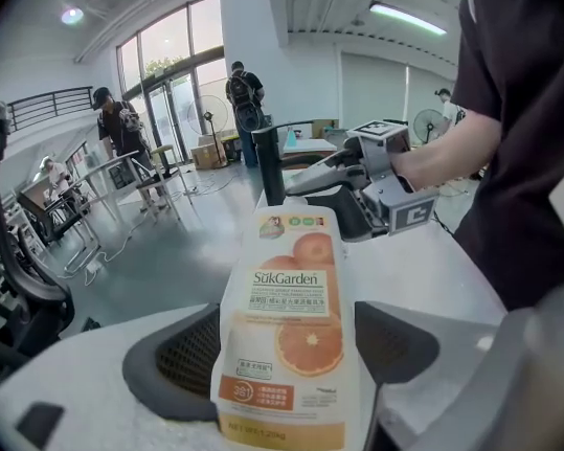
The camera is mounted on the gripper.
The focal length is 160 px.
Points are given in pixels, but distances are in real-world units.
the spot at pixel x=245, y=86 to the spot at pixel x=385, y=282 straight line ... 239 cm
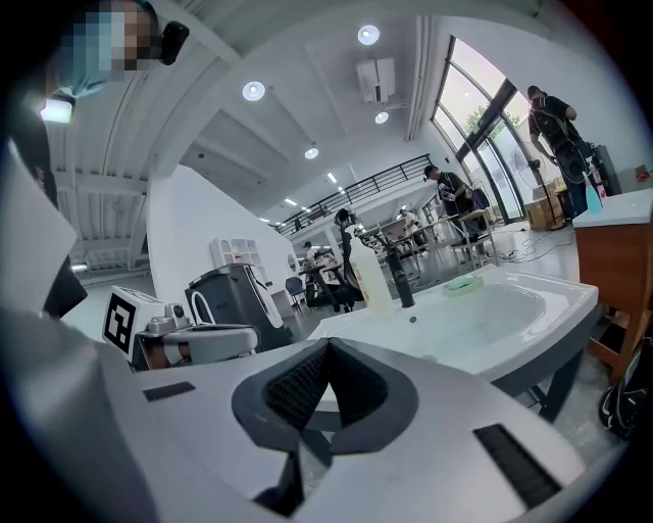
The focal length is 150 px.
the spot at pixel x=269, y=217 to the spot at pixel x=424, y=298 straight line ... 806 cm
